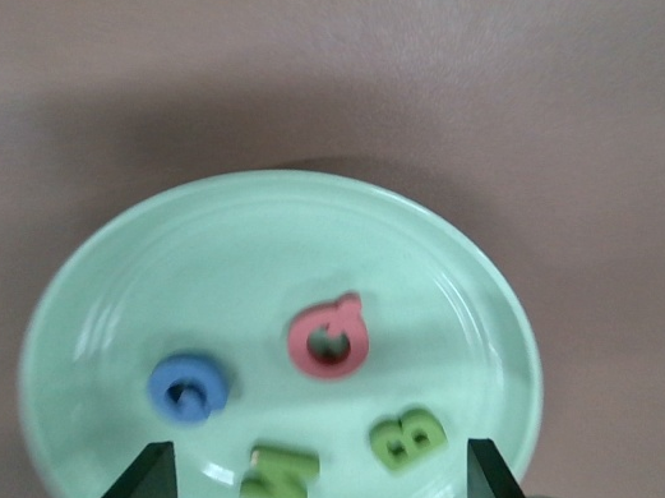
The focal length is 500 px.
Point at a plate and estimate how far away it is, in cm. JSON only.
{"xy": [211, 270], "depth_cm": 19.1}
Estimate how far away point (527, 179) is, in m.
0.19
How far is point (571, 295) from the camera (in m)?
0.21
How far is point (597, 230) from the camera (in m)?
0.20
